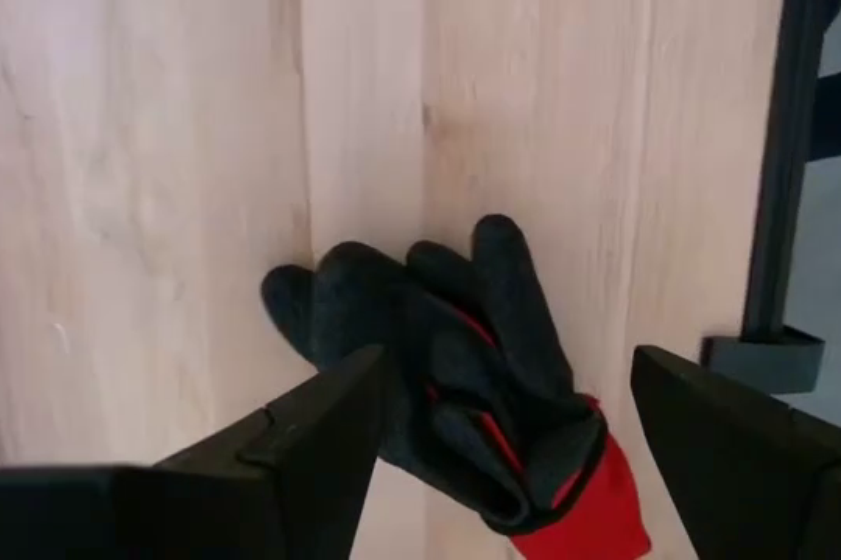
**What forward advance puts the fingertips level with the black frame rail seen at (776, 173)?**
About 5.3 inches along the axis.

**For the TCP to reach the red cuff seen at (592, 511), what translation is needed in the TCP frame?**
The fingertips need to go 1.4 inches to the right, 3.5 inches down and 2.0 inches forward.

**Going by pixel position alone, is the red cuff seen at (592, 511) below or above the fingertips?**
The red cuff seen at (592, 511) appears below the fingertips in the picture.

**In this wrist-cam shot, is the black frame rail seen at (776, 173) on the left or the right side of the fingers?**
Confirmed: right.

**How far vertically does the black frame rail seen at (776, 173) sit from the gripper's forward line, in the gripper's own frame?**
About 1.0 inches up.

